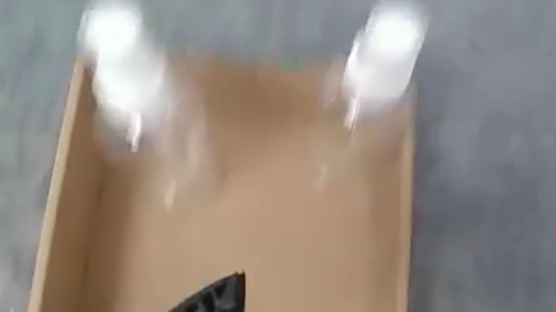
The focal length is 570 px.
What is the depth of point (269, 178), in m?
0.317
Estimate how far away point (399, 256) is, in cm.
25.2
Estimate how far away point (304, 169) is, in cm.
32.0
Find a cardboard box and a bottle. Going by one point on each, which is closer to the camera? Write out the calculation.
Cardboard box: at (322, 255), depth ≈ 30.5 cm
Bottle: at (150, 111), depth ≈ 19.6 cm
Comparison: 19.6 < 30.5
Closer: bottle
